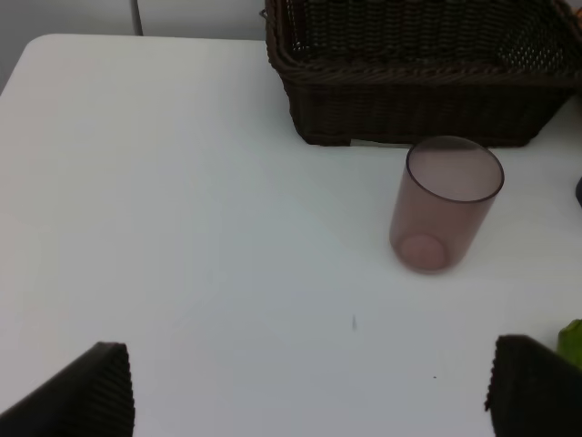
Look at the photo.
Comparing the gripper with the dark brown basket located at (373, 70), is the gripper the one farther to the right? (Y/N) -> N
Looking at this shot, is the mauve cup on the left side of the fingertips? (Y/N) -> N
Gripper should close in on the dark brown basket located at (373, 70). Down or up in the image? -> Up
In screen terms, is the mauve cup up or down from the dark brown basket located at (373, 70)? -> Down
